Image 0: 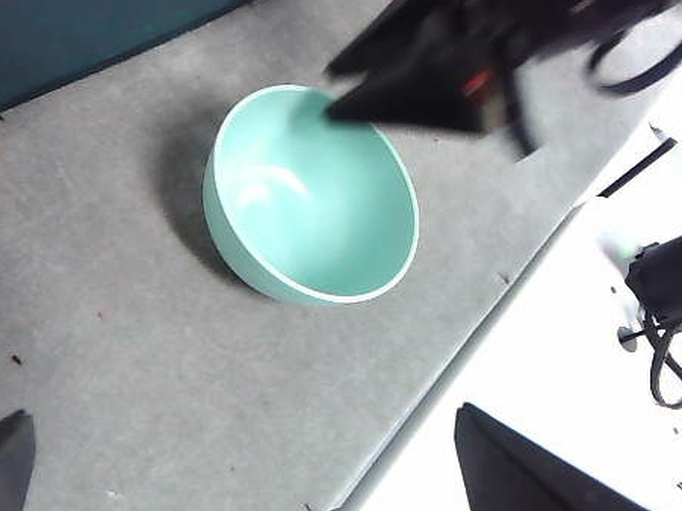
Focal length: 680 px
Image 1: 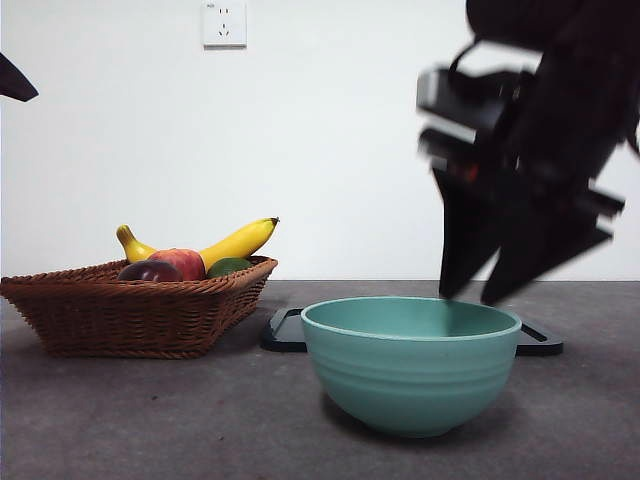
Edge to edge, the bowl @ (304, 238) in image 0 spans 11.6 cm.
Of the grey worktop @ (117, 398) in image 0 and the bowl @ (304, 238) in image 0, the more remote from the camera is the bowl.
